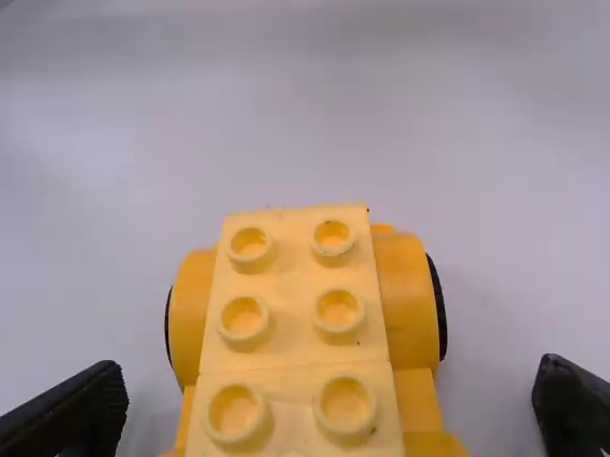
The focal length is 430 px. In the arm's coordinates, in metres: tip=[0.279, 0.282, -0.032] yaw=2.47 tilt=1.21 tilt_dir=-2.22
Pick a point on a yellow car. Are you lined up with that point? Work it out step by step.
Yellow car: pixel (293, 335)
Going straight down, the gripper lands at: (328, 381)
Offset right in the picture ≈ -0.003 m
Offset up in the picture ≈ -0.005 m (as if seen from straight overhead; perspective puts the point's pixel above the landing spot)
Picture right, in the arm's axes = (cos(yaw), sin(yaw)) = (cos(2.47), sin(2.47)) = (-0.783, 0.622)
Picture up, in the arm's axes = (-sin(yaw), cos(yaw)) = (-0.622, -0.783)
Move = offset right × picture right + offset up × picture up = -0.003 × (-0.783, 0.622) + (-0.005) × (-0.622, -0.783) = (0.005, 0.002) m
New position = tip + move = (0.279, 0.282) + (0.005, 0.002) = (0.284, 0.284) m
Distance to move = √(0.005² + 0.002²) = 0.005 m
Lined up (within 0.02 m)? 0.005 < 0.02, so yes
